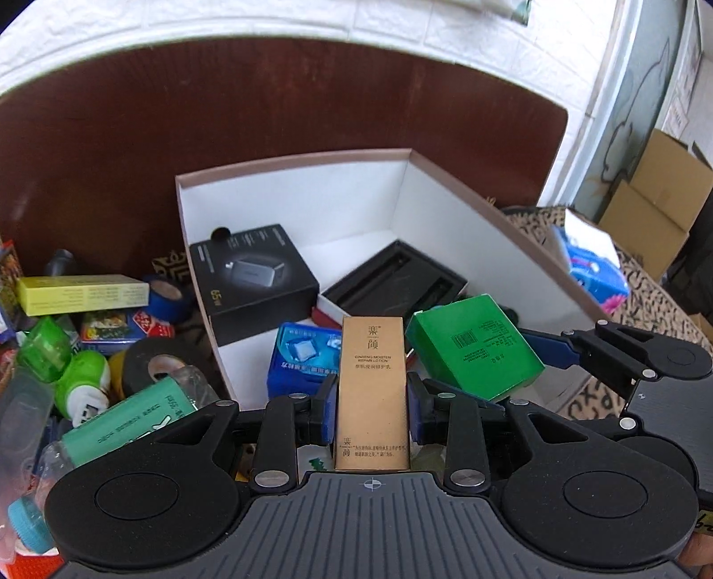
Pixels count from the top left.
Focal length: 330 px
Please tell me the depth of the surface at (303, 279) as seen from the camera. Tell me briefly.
29.0 cm, roughly.
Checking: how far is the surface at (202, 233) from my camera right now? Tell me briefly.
29.4 cm from the camera.
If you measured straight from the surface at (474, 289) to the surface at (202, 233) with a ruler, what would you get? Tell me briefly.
Around 28.6 cm.
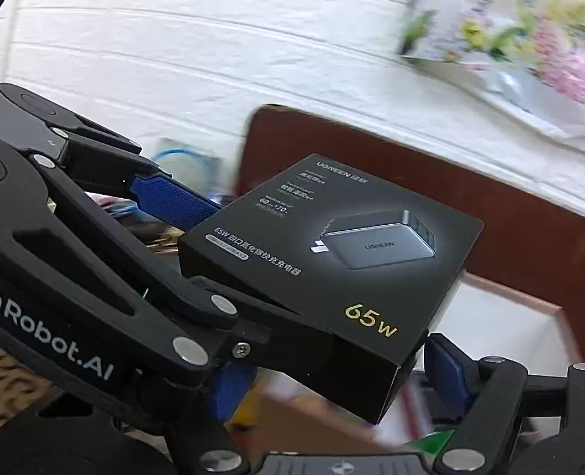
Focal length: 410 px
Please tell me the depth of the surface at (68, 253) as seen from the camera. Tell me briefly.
6.9 cm, roughly.
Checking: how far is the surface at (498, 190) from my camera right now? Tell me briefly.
43.9 cm from the camera.
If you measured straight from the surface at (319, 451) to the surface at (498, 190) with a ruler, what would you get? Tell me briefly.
Around 35.5 cm.
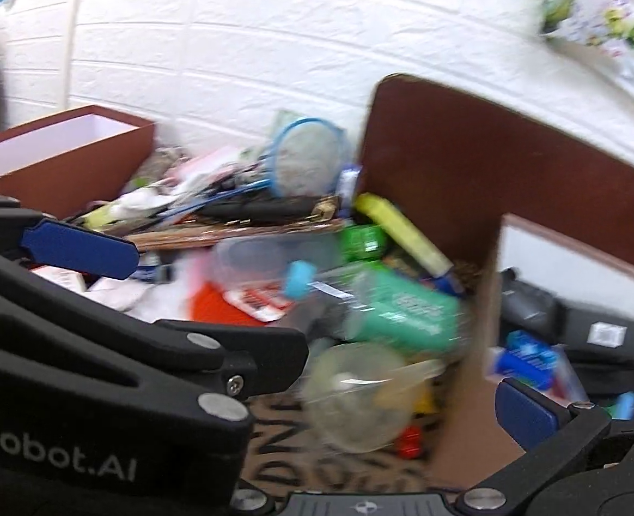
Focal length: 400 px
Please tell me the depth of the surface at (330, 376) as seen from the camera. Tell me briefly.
29.6 cm, roughly.
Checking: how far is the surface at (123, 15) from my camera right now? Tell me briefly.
58.3 cm from the camera.
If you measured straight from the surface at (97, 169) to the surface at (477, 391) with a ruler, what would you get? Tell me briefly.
Around 54.8 cm.
